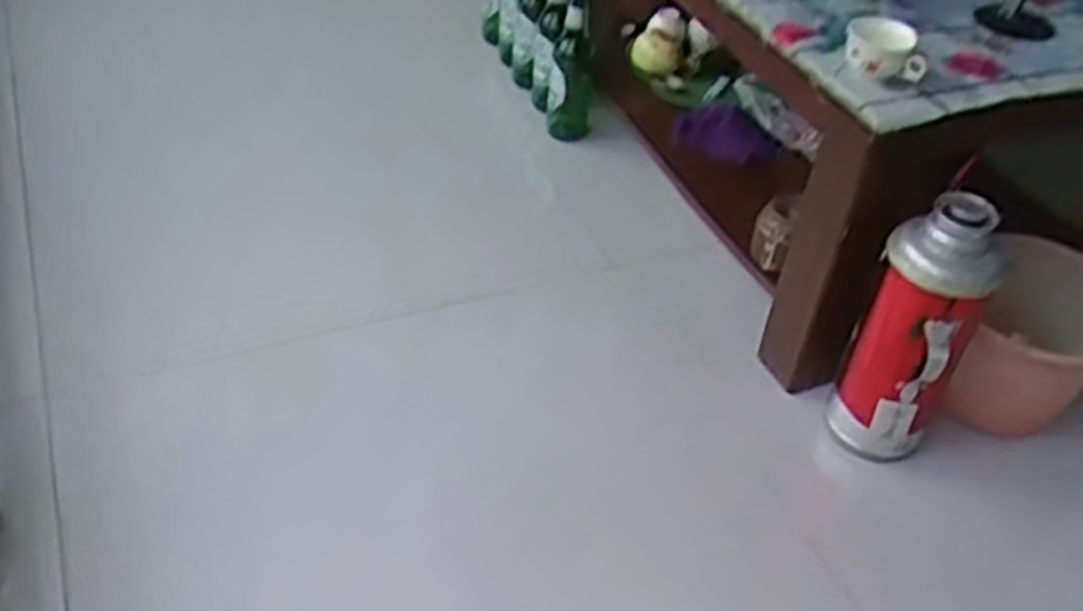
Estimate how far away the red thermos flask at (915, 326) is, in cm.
126.2
